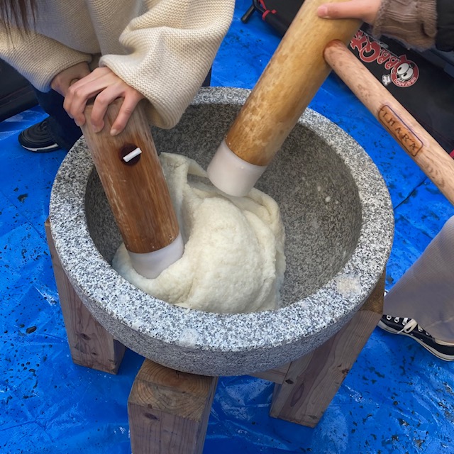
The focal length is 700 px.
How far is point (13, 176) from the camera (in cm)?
170.2
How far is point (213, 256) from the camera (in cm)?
107.0
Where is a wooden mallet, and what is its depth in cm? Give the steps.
Position in the image: (135, 190)
Edges: (108, 106), (162, 269)
Apparent size = √((162 - 108)² + (269 - 106)²) = 172 px
Actual size ≈ 25.4 cm
Distance from the camera = focal length × actual size / apparent size = 700 × 25.4 / 172 = 103.4 cm
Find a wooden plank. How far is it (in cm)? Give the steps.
Position in the image: (325, 367)
Edges: (284, 418), (383, 274)
Apparent size = √((383 - 284)² + (418 - 274)²) = 175 px
Actual size ≈ 31.1 cm
Distance from the camera = focal length × actual size / apparent size = 700 × 31.1 / 175 = 124.4 cm
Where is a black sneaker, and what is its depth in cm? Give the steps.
Position in the image: (37, 138)
Edges: (19, 134), (59, 145)
Apparent size = √((59 - 19)² + (145 - 134)²) = 41 px
Actual size ≈ 10.4 cm
Distance from the camera = focal length × actual size / apparent size = 700 × 10.4 / 41 = 177.6 cm
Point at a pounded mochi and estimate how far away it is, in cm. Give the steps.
Position in the image: (217, 247)
Edges: (160, 156), (258, 309)
Apparent size = √((258 - 160)² + (309 - 156)²) = 182 px
Actual size ≈ 28.8 cm
Distance from the camera = focal length × actual size / apparent size = 700 × 28.8 / 182 = 110.8 cm
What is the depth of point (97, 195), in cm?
112.4
